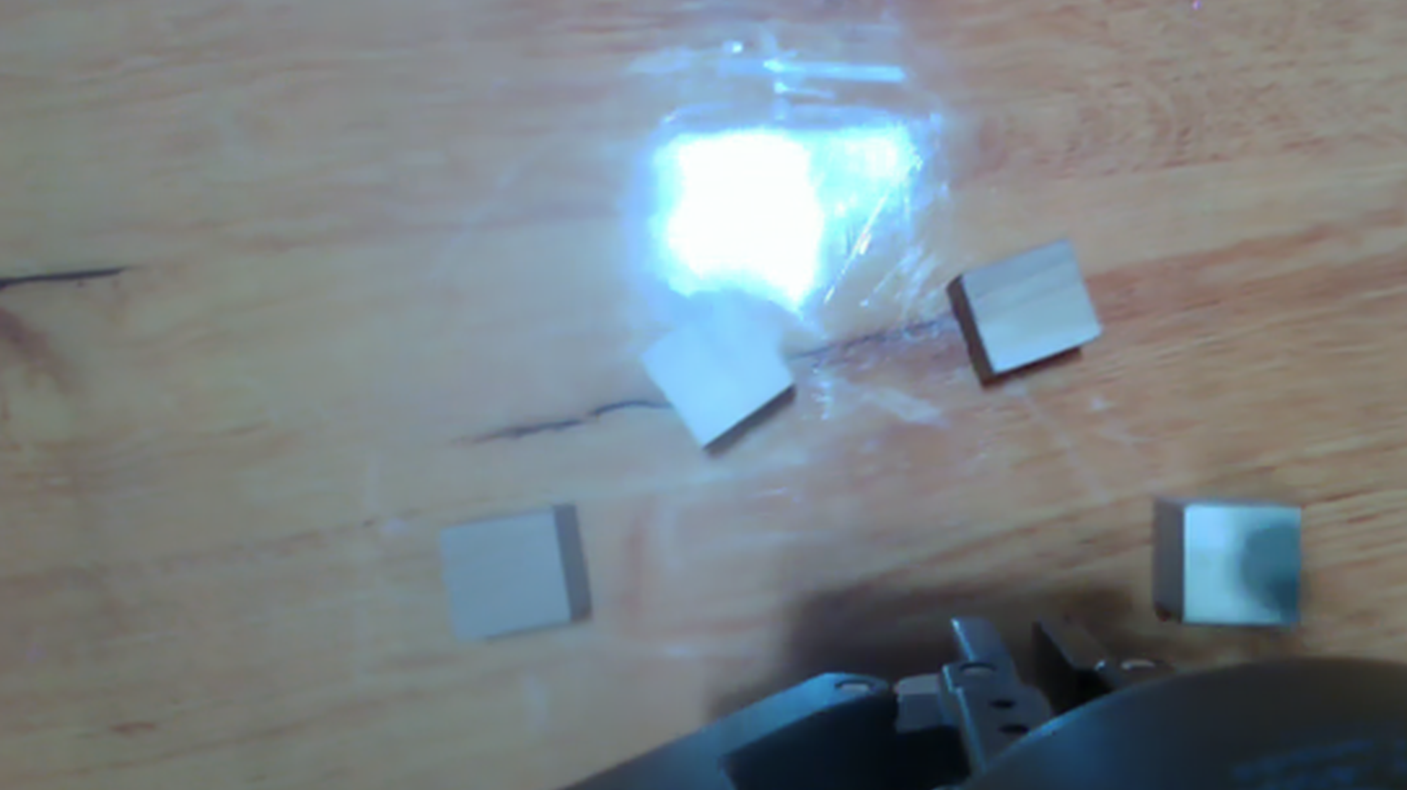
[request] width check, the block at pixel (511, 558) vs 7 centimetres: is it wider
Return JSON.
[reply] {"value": false}
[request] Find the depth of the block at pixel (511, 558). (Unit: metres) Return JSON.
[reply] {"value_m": 0.30}
